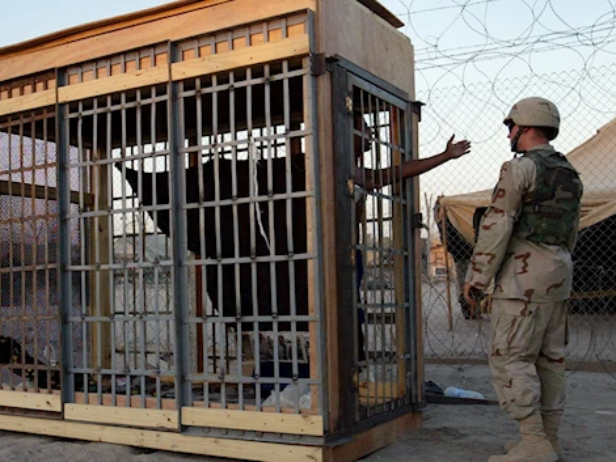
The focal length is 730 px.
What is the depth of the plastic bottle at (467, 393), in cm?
567.6
